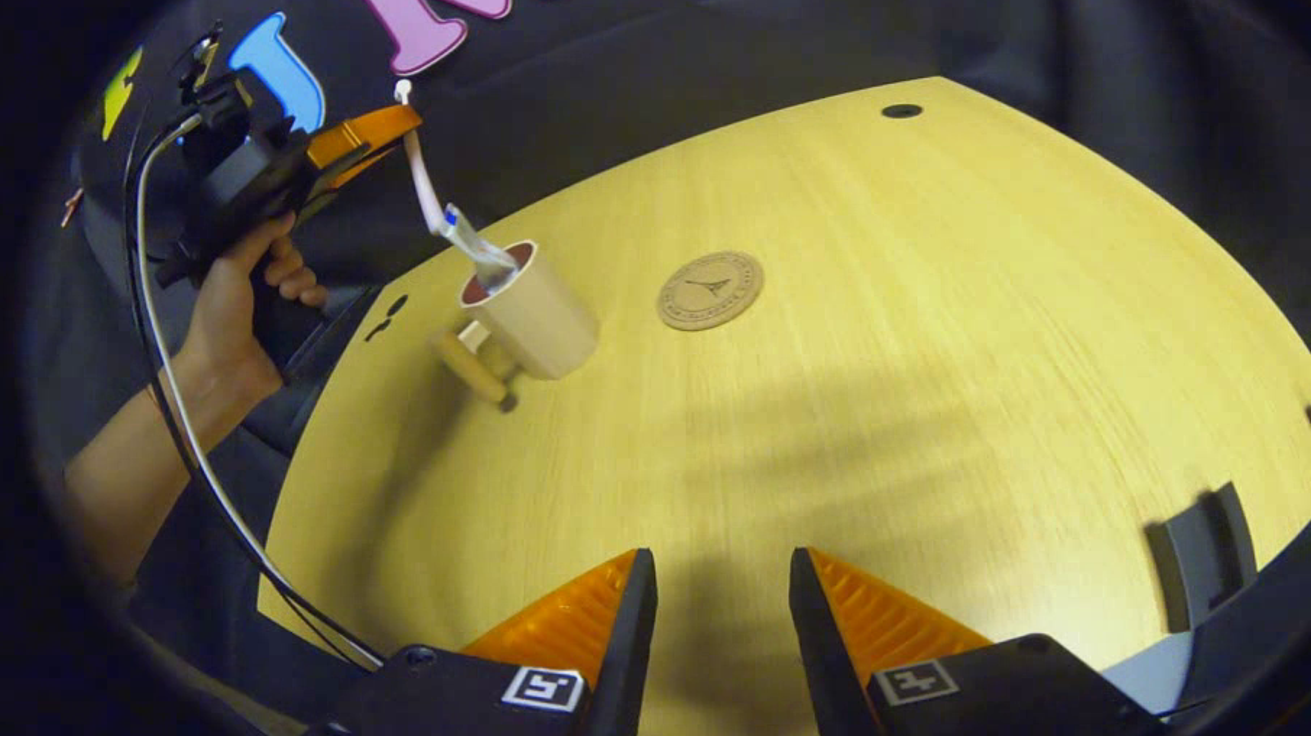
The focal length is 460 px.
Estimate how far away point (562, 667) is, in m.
0.077
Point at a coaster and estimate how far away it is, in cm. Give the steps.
Position in the image: (712, 289)
Endpoints: (659, 316), (759, 266)
Size in pixels = √((759 - 659)² + (316 - 266)²) = 112 px
True size ≈ 9.2 cm
Distance = focal length · true size / size in pixels = 460 · 9.2 / 112 = 37.8 cm
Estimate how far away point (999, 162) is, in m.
0.348
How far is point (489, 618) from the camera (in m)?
0.236
